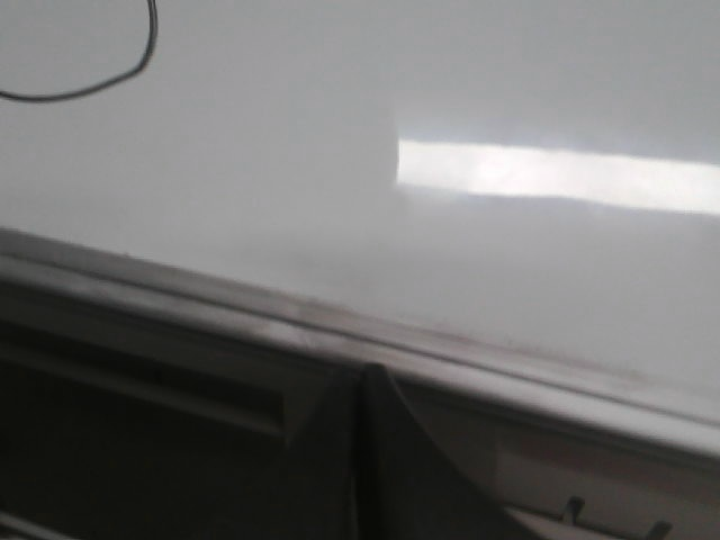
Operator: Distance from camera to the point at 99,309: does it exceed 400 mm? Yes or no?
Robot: no
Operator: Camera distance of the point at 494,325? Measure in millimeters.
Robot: Looks like 179 mm.
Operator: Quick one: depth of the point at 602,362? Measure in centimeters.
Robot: Roughly 17.1 cm.
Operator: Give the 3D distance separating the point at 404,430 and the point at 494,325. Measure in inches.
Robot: I'd say 3.9 in.
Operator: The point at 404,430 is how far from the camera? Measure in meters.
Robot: About 0.086 m from the camera.
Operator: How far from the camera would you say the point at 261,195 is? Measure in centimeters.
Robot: The point at 261,195 sits about 20.4 cm away.
